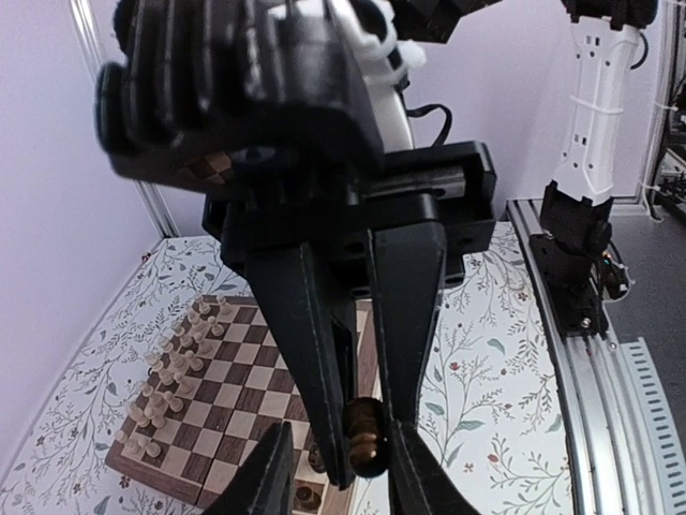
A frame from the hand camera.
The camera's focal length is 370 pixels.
hmm, the board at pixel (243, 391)... left of my hand or right? Tell me briefly. -> Confirmed: left.
Please say distance from gripper finger tip until the pawn at pixel (196, 364). Tell me briefly. -> Estimated at 373 millimeters.
Tell me the along-axis distance from the gripper's tips to the board. Tell me briefly. -> About 213 millimeters.
